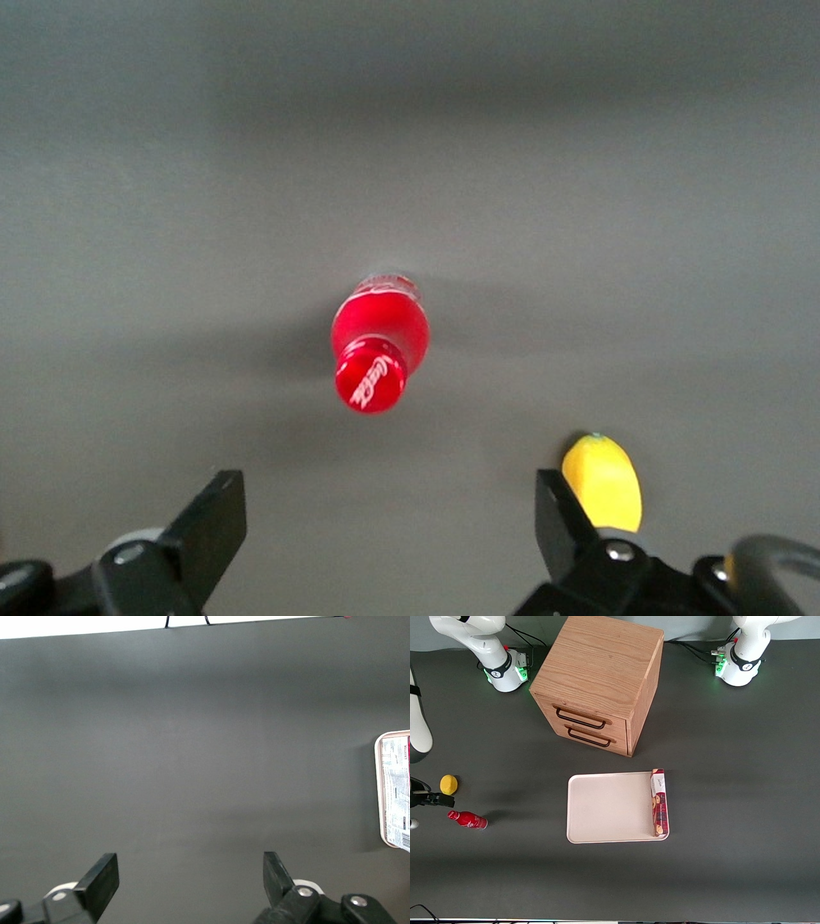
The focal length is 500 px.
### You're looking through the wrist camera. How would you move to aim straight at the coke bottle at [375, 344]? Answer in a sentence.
Before approaching the coke bottle at [375, 344], the arm must first move 0.006 m to the left and 0.033 m up.

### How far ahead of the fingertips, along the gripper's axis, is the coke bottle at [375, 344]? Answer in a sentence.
The forward offset of the coke bottle at [375, 344] from the gripper's fingertips along the gripper's axis is 0.048 m.

